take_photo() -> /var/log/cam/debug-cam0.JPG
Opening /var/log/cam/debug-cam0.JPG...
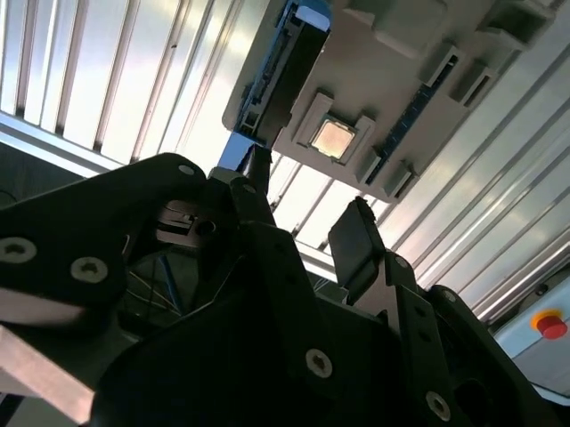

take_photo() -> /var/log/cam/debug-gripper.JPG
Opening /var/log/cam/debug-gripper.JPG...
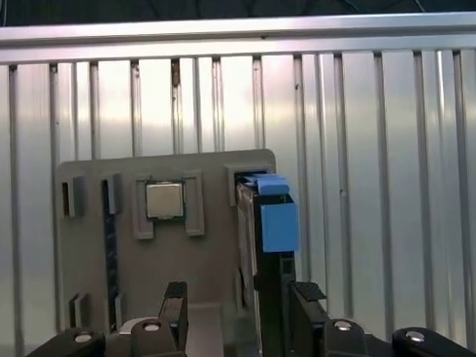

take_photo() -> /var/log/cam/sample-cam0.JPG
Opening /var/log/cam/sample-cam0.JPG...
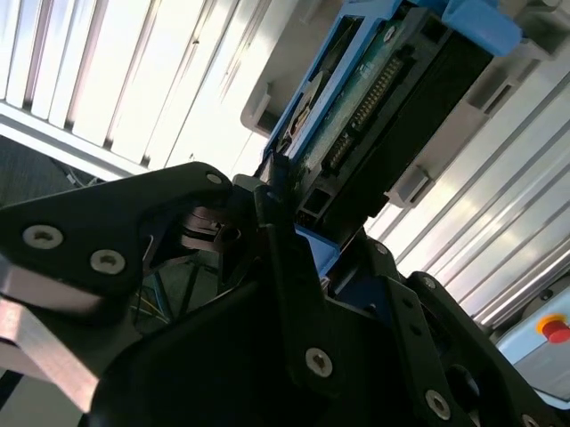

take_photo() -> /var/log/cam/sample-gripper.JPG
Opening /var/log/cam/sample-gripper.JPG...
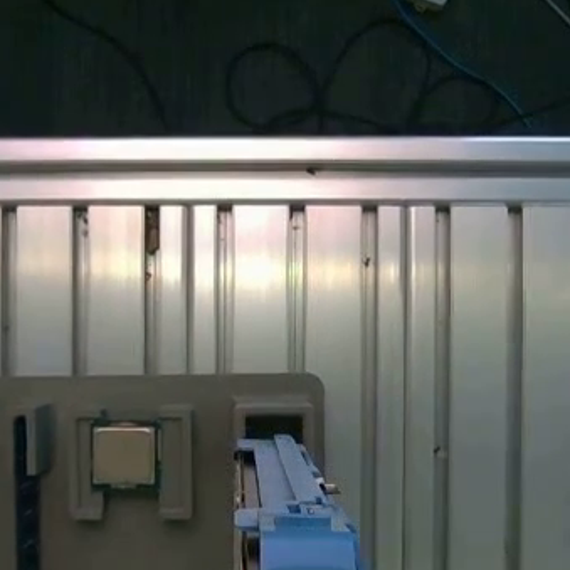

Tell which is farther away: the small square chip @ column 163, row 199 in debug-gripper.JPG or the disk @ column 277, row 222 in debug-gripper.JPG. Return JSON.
{"value": "small square chip"}

